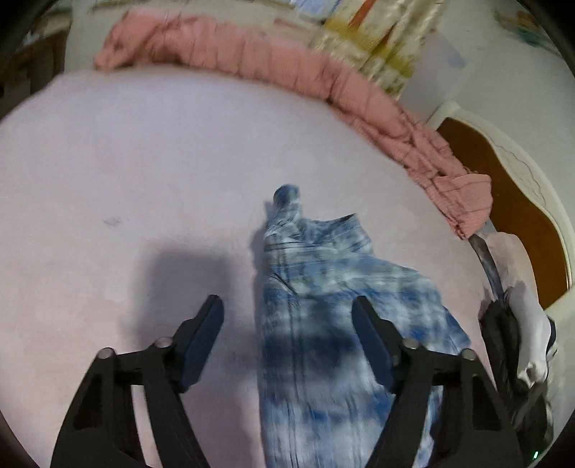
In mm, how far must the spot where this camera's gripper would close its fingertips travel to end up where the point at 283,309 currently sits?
25

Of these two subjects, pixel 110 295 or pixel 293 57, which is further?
pixel 293 57

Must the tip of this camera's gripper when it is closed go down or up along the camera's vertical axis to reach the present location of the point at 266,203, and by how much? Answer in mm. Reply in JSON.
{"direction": "up", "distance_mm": 81}

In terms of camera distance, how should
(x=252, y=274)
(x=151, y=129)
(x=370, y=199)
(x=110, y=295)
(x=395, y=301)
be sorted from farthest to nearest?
1. (x=370, y=199)
2. (x=151, y=129)
3. (x=252, y=274)
4. (x=395, y=301)
5. (x=110, y=295)

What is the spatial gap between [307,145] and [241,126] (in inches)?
5.67

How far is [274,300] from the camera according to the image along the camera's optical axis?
15.5 cm

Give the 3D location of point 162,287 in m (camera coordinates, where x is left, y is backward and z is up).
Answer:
(0.108, -0.167, -0.041)

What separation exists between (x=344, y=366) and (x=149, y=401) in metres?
0.119

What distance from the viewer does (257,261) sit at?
22.5 cm

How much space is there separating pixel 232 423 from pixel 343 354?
0.103 m

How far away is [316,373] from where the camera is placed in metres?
0.123

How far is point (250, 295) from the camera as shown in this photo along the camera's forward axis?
0.199 m

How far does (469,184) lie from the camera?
1.938ft

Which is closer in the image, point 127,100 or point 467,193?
point 127,100

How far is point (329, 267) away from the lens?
18.2cm

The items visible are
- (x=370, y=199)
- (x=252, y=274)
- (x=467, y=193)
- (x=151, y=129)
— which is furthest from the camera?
(x=467, y=193)

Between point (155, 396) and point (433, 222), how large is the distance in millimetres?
665

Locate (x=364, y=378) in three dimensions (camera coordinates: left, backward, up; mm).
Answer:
(-51, -118, -90)

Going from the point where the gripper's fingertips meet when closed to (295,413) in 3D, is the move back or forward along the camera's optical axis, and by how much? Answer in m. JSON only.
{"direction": "back", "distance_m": 0.022}

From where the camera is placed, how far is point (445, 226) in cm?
56.1

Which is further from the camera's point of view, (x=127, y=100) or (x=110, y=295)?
(x=127, y=100)

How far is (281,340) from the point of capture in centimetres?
13.8

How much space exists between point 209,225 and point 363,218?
0.250 metres

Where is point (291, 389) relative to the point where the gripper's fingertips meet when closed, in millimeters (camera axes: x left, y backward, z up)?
(-3, 13, -61)

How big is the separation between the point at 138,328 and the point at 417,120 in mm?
1070

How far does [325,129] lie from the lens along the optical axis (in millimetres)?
560

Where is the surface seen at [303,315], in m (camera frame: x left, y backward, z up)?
(-0.012, -0.149, -0.053)
